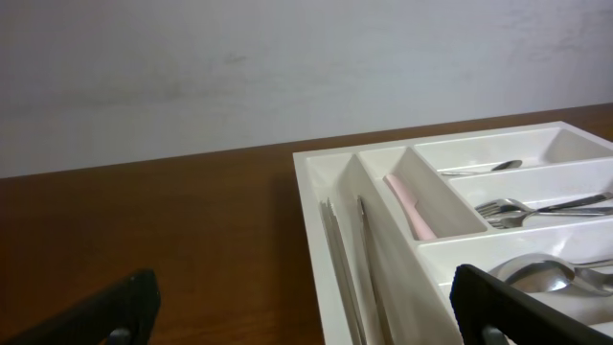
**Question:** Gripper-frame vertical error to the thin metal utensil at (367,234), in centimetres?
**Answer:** Down: 15.3 centimetres

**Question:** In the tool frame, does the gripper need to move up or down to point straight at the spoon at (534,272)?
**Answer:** Down

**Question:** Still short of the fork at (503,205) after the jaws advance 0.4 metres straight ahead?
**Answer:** No

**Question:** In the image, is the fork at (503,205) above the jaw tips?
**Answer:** Yes

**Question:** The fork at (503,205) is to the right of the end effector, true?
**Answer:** Yes

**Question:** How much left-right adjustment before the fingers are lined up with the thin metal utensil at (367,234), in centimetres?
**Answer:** Right: 7.0 centimetres

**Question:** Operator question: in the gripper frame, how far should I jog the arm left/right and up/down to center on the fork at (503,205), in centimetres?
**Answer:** Right: 24.1 centimetres, down: 13.1 centimetres

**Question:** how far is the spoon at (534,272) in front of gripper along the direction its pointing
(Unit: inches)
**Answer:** Approximately 5.6 inches

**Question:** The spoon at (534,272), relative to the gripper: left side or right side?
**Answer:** Right

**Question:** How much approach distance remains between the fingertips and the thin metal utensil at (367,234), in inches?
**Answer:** Approximately 8.9 inches

